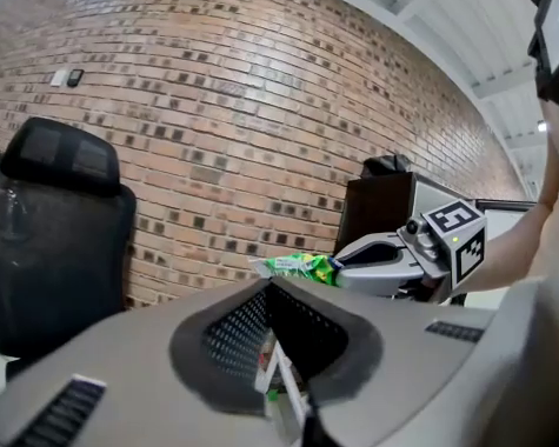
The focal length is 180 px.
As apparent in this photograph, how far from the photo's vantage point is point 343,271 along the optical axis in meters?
0.202

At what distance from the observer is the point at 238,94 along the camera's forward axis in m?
0.570

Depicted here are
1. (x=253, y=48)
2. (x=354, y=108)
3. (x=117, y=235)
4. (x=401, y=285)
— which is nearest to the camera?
(x=401, y=285)

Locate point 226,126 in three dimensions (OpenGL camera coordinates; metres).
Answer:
(-0.199, 0.363, -0.585)

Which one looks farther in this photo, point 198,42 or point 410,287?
point 198,42

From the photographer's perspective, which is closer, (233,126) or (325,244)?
(233,126)

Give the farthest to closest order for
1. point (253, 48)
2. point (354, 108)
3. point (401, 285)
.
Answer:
point (354, 108) → point (253, 48) → point (401, 285)

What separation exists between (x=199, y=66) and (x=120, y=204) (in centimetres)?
61.8

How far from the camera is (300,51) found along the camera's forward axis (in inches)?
23.26

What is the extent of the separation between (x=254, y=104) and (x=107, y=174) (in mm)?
578

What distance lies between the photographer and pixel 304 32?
572mm

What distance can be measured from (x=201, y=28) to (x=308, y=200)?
3.050 feet

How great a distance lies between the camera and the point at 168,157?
552 millimetres

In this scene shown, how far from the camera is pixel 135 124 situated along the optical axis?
1.600ft

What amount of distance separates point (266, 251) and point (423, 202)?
567 millimetres

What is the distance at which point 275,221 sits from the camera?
27.60 inches

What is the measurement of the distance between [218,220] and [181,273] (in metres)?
0.260

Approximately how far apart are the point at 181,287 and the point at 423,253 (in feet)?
2.481

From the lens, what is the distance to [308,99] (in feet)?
2.118

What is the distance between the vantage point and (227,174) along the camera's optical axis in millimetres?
621

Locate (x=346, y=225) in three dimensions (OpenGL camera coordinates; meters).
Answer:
(0.280, -0.012, -0.734)

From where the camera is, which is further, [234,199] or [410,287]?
[234,199]

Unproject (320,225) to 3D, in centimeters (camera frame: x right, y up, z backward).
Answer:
(17.4, -0.9, -75.4)
